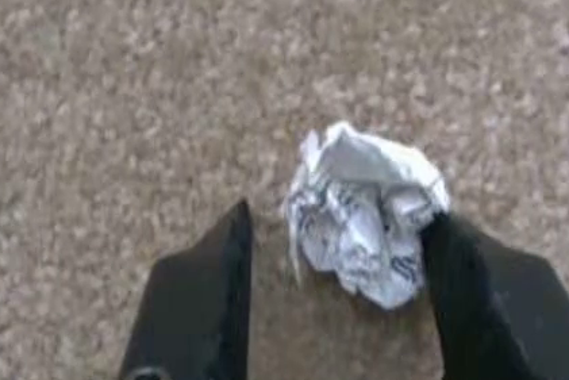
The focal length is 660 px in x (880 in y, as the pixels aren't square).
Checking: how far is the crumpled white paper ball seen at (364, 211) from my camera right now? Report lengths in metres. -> 0.131m or so.
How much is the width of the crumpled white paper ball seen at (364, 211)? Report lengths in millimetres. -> Just about 28mm.
